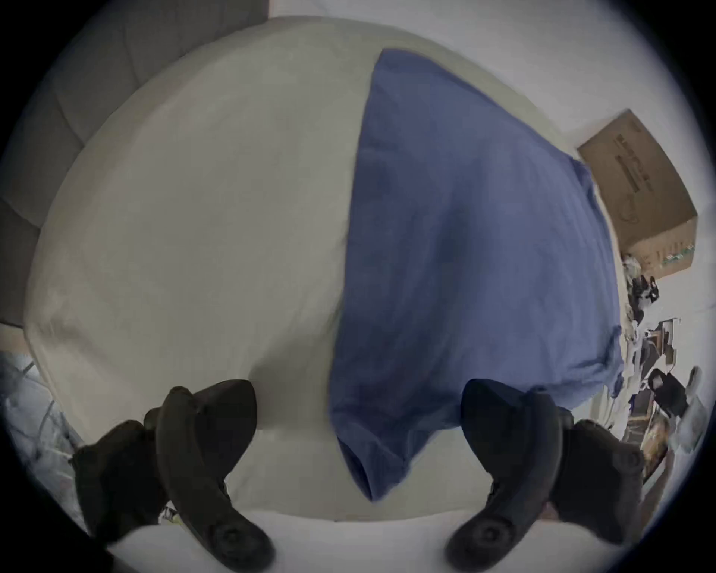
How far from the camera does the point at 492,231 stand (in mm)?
149

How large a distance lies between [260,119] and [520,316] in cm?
28.4

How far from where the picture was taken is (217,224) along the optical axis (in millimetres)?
120

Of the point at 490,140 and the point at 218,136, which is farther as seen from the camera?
the point at 490,140

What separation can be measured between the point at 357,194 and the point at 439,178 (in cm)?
7.2

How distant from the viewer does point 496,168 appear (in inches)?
6.24

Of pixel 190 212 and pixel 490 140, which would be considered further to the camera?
pixel 490 140

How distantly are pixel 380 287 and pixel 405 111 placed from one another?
0.604ft

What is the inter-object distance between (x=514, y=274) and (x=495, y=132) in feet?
0.52

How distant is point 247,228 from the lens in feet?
0.41

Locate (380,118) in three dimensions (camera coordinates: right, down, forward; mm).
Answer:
(21, -160, 158)

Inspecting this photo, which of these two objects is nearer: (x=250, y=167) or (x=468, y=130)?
(x=250, y=167)

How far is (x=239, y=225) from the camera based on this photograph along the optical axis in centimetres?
12.3

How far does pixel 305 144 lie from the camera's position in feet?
0.46

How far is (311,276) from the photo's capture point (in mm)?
128

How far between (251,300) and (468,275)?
14.9 cm

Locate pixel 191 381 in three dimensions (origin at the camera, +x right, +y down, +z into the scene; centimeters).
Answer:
(-12.1, 6.8, 11.3)

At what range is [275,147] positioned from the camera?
5.30 inches

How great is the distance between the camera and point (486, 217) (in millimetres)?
150

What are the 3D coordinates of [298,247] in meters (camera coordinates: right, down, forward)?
(-0.038, -0.025, 0.129)

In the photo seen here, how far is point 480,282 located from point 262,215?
161 mm
